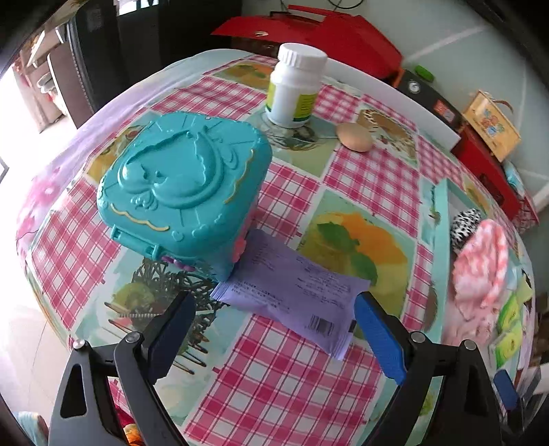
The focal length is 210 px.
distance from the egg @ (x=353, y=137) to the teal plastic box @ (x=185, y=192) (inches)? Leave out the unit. 9.0
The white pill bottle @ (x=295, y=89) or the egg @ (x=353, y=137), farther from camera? egg
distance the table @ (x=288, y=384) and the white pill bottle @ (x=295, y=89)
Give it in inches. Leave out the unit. 10.5
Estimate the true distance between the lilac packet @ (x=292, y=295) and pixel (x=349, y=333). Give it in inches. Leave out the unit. 2.0
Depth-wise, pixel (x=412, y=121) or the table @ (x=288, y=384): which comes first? table @ (x=288, y=384)
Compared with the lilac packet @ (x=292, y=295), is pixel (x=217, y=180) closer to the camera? yes
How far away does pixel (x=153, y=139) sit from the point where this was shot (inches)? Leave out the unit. 3.4
